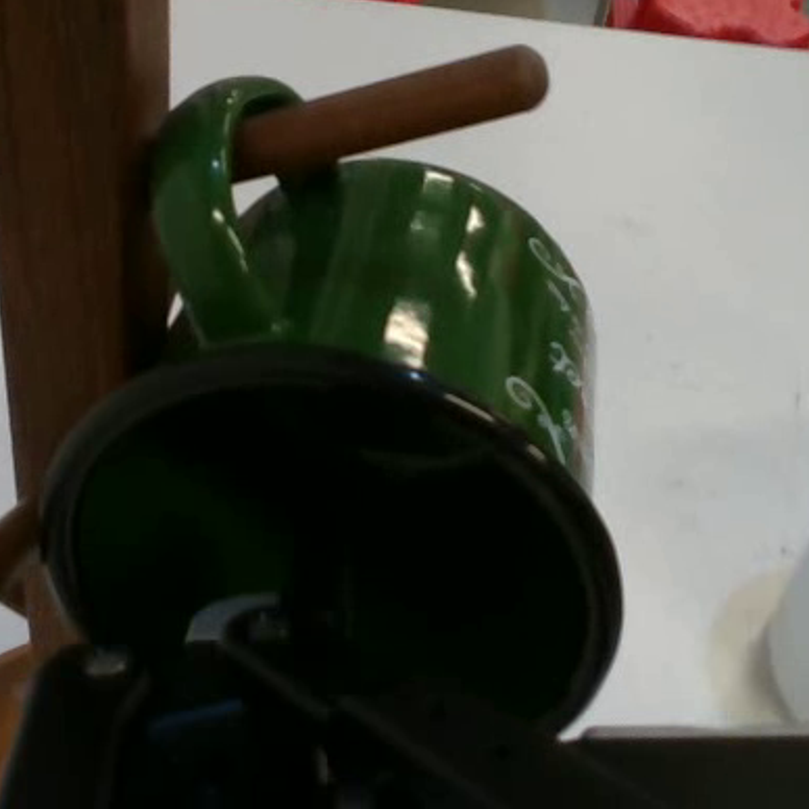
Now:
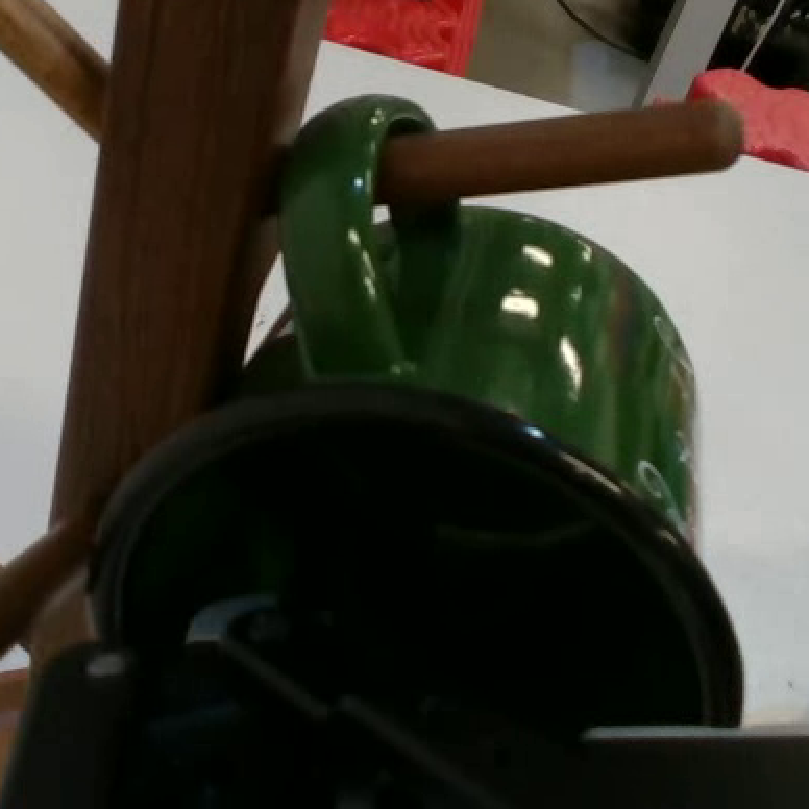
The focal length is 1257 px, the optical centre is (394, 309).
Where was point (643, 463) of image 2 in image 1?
[511, 379]
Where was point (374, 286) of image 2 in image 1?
[243, 257]
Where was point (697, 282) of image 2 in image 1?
[662, 174]
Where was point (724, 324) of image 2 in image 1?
[692, 211]
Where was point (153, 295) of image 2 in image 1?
[58, 291]
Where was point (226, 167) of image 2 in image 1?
[95, 170]
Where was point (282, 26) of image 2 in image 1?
[115, 39]
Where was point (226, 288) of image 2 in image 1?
[121, 276]
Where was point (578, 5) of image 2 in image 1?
out of view
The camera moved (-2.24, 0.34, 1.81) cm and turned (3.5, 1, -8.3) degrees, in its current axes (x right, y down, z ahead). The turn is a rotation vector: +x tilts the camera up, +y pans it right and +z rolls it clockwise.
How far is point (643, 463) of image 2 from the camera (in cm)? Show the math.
Match in image 1: (511, 379)
Lens distortion: small
Without the rotation = (511, 379) rotated by (-3.5, -1, 8.3) degrees = (473, 471)
Parallax in x = 473 - 643 = -170 px
Pixels from centre = 473 - 394 = 79 px
Depth = (focal length * move right - pixels from centre * move ahead) / parallax = (1257 * (-2.24) - 79 * 1.81) / (-170) = (-2815.68 - 142.99) / (-170) = -2958.67 / (-170) = 17.4 cm
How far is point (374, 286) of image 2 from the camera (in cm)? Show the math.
Match in image 1: (243, 257)
Lens distortion: small
Without the rotation = (243, 257) rotated by (-3.5, -1, 8.3) degrees = (225, 311)
Parallax in x = 225 - 374 = -149 px
Pixels from centre = 225 - 394 = -169 px
Depth = (focal length * move right - pixels from centre * move ahead) / parallax = (1257 * (-2.24) - (-169) * 1.81) / (-149) = (-2815.68 - (-305.89)) / (-149) = -2509.79 / (-149) = 16.8 cm
